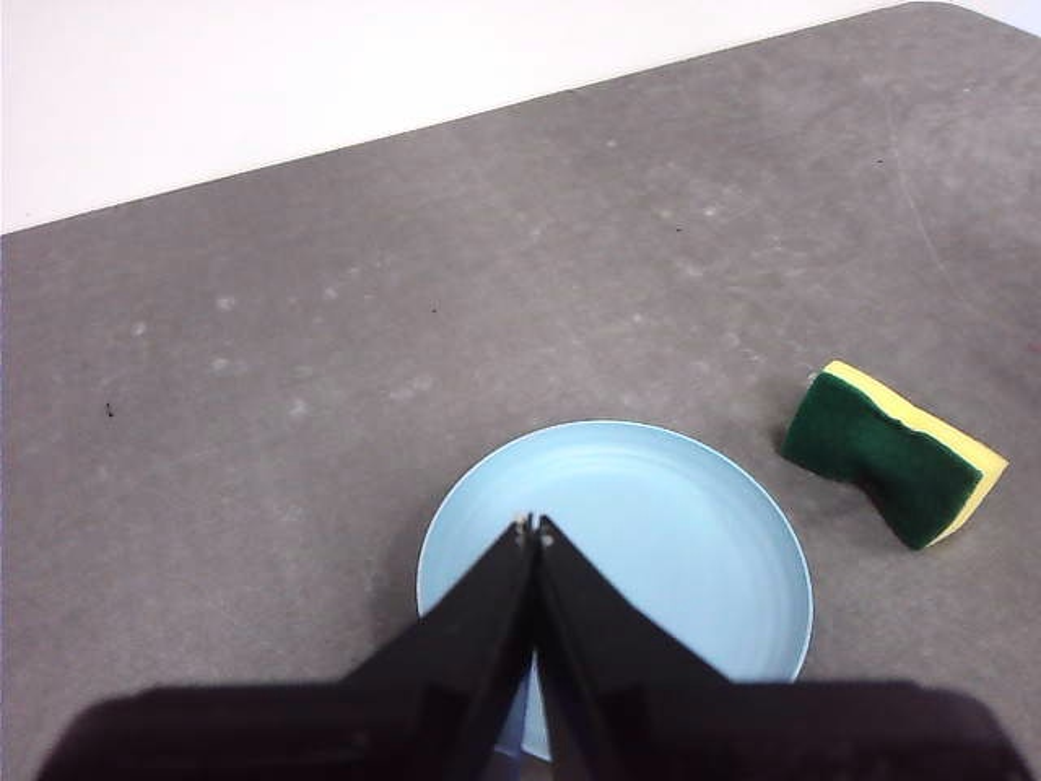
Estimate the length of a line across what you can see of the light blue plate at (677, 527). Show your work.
True span ≈ 19.7 cm
Edge pixels: (445, 500), (809, 577)
Apparent span = sqrt((809 - 445)^2 + (577 - 500)^2) = 372 px
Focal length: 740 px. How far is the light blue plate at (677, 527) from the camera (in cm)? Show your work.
Depth = focal length * true span / apparent span = 740 * 19.7 / 372 = 39.2 cm
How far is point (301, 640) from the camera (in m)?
0.391
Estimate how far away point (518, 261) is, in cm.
62.3
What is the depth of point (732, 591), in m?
0.392
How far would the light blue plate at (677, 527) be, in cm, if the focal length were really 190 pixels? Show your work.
Depth = focal length * true span / apparent span = 190 * 19.7 / 372 = 10.1 cm
